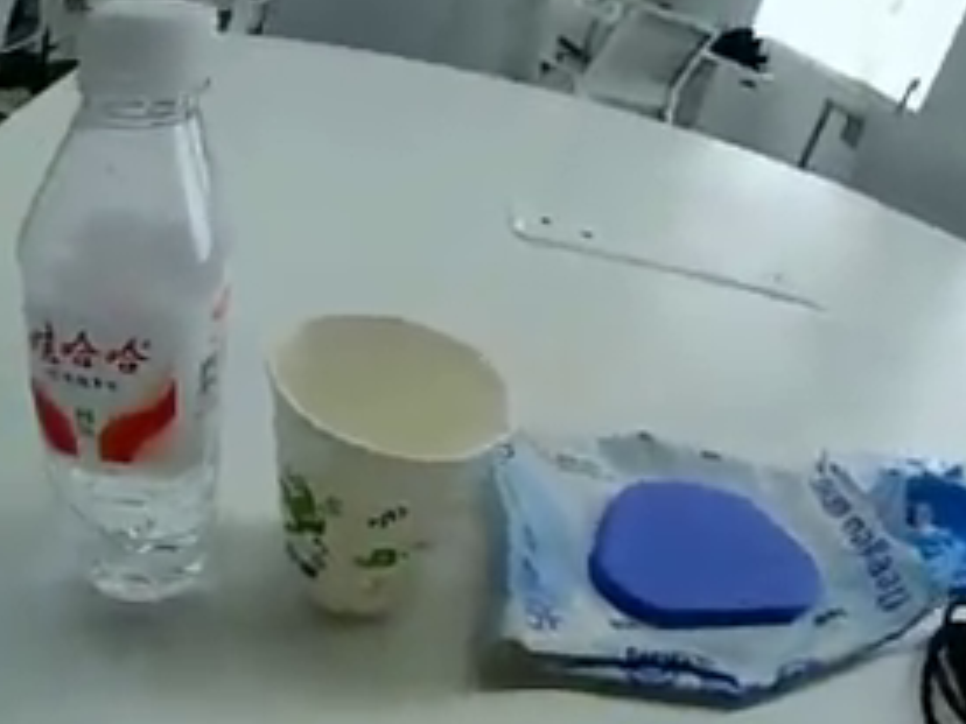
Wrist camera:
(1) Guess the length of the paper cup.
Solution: Roughly 4 inches.
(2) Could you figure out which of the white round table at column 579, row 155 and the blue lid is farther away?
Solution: Probably the white round table.
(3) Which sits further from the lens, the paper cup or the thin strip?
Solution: The thin strip is farther.
